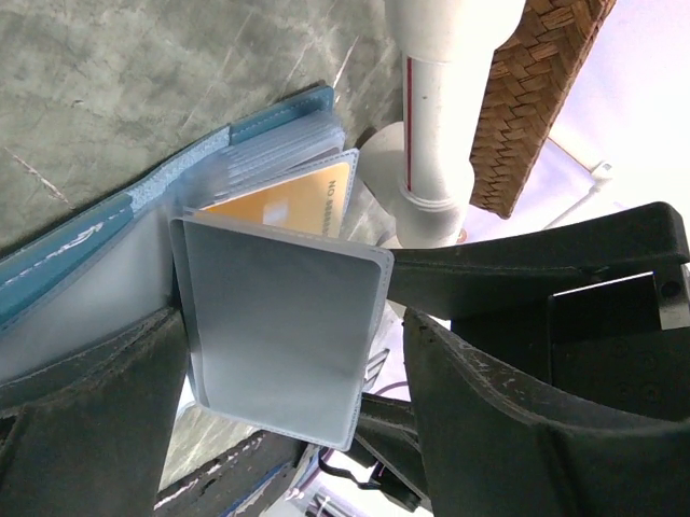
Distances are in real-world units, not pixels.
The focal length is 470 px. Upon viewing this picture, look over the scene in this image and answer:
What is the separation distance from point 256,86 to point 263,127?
0.041ft

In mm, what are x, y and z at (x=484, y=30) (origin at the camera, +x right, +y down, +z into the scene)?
(32, -53, 110)

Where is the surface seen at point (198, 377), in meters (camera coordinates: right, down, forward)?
(-0.048, 0.039, 0.150)

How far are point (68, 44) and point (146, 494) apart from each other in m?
0.098

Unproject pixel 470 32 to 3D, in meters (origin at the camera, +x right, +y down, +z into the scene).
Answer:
(0.029, -0.052, 0.109)

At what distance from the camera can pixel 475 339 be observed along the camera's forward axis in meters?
0.203

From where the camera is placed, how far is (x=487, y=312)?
20.0 cm

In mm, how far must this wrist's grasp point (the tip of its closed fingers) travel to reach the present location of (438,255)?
59

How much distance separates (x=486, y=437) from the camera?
0.255 feet

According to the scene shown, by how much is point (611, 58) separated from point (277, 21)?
78.2cm

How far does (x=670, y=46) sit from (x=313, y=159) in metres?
0.815

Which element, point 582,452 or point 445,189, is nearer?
point 582,452

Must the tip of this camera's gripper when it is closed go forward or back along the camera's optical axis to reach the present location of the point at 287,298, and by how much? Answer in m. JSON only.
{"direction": "back", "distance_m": 0.023}

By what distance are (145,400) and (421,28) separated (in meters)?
0.107

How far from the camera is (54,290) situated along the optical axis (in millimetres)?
95

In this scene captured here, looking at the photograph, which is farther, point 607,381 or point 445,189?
point 445,189

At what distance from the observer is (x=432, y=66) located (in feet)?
0.407

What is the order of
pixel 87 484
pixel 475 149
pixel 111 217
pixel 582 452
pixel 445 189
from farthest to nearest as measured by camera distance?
1. pixel 475 149
2. pixel 445 189
3. pixel 111 217
4. pixel 87 484
5. pixel 582 452

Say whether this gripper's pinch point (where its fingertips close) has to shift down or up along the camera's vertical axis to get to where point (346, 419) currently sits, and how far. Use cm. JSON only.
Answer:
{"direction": "down", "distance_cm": 3.3}

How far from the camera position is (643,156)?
73.0 centimetres

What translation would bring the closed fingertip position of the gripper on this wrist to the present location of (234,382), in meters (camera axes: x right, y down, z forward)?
(-0.020, 0.022, 0.000)

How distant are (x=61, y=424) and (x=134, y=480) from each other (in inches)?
1.45

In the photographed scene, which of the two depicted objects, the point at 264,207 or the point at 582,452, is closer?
the point at 582,452

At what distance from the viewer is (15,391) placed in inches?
2.99

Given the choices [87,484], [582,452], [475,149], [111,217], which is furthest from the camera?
[475,149]

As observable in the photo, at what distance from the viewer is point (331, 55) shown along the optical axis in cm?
17.3

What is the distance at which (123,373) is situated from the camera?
9.3cm
